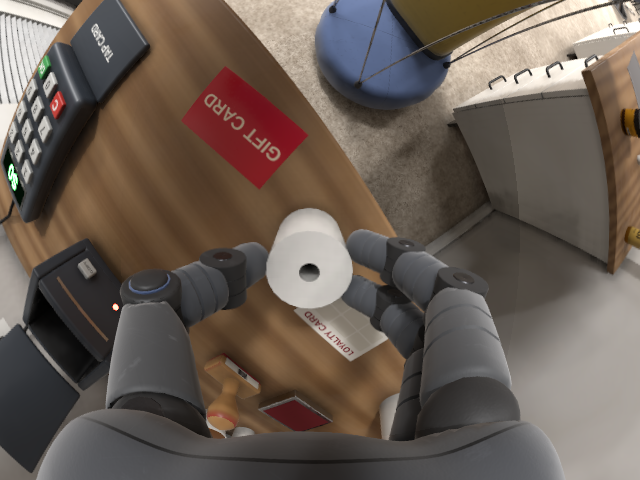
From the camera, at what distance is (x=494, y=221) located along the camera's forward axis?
986 mm

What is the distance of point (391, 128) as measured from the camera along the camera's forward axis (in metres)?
0.994

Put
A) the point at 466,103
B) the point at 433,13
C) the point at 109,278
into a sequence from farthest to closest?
the point at 466,103, the point at 433,13, the point at 109,278

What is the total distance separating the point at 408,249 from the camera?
0.119 metres

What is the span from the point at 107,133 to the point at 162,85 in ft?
0.231

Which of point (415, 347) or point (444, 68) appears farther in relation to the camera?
point (444, 68)

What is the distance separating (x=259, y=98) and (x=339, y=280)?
137 millimetres

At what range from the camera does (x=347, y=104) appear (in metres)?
0.956

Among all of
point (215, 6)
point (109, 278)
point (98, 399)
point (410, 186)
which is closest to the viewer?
point (215, 6)

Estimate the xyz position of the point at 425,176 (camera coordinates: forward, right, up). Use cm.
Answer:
(107.0, 48.2, 29.0)

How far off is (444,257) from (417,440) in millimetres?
1146

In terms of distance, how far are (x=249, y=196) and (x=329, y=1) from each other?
118.8 centimetres

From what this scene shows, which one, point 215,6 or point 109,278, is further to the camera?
point 109,278

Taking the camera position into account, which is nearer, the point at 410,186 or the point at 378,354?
the point at 378,354

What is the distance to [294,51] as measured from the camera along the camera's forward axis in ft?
2.836

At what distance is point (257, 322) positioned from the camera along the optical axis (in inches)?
8.81

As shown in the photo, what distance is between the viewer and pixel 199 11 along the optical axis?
0.422 feet

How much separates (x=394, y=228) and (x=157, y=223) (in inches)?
42.45

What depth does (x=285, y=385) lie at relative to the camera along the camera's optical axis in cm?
25.7

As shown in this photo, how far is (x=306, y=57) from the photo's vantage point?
87.7 cm

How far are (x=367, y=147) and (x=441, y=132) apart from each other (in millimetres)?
367

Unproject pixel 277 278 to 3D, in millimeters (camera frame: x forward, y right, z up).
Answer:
(145, -25, -22)

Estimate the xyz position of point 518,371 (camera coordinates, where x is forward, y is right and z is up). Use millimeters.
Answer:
(453, 514, -340)
